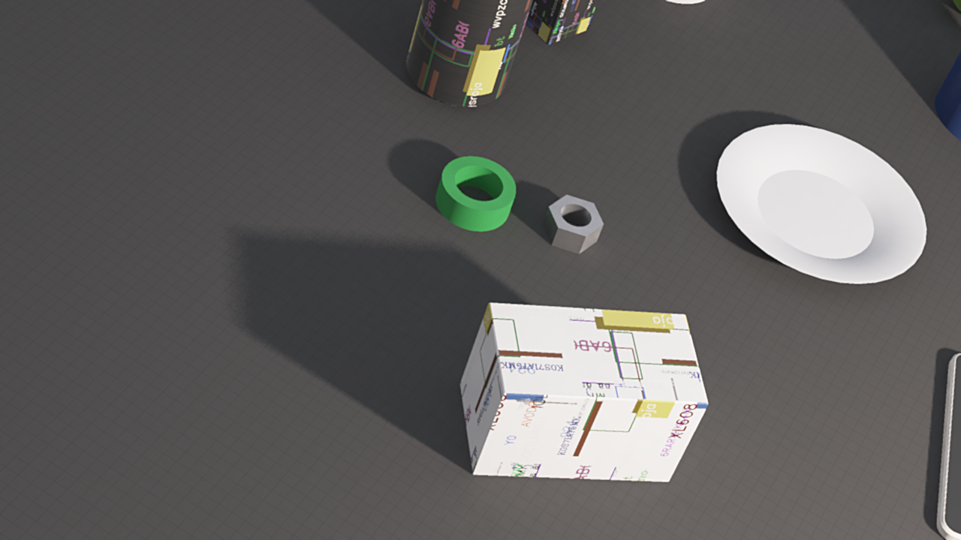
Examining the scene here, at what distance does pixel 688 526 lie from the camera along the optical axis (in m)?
1.063

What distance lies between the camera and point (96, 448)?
100.6 cm

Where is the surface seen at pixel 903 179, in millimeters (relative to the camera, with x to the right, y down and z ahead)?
(295, -63, 1293)

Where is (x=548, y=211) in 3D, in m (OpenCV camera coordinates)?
(0.044, -0.037, 1.192)

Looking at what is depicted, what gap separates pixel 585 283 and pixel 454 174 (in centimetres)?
11.0

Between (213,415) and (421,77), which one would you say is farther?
(421,77)

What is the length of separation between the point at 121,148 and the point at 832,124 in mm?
514

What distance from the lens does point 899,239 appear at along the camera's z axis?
4.121 feet

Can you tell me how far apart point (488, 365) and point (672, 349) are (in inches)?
4.16

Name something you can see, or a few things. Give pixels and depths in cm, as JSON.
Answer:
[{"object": "plate", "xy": [821, 203], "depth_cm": 127.5}]

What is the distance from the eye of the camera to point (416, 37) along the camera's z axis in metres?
1.245

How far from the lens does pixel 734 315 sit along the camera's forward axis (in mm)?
1188

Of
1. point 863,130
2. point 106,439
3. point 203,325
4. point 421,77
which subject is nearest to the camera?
point 106,439

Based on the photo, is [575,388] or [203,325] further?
[203,325]

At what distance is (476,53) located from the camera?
4.002 ft

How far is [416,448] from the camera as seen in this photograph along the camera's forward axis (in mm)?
1056

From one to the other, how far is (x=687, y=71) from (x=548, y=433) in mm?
408

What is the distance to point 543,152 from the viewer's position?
1.250 meters
